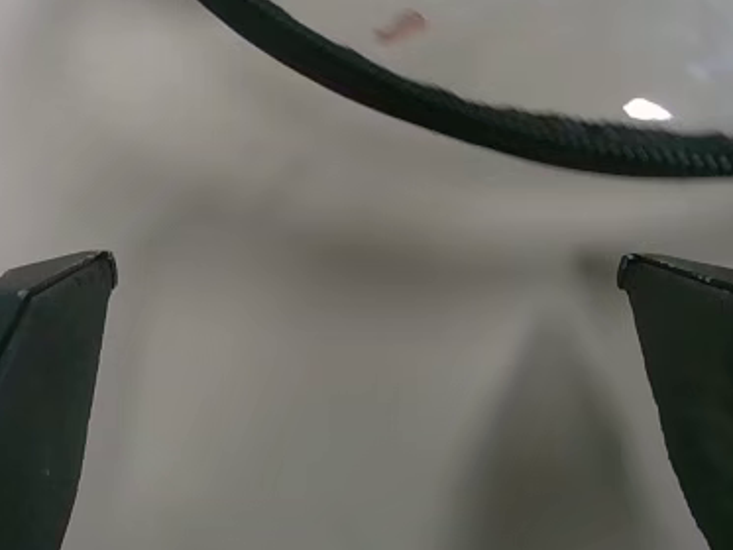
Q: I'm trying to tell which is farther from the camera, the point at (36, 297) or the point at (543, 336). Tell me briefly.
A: It would be the point at (543, 336).
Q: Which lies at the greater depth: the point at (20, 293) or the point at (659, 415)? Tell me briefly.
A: The point at (659, 415), by depth.
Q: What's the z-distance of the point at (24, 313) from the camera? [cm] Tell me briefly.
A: It's about 7.2 centimetres away.
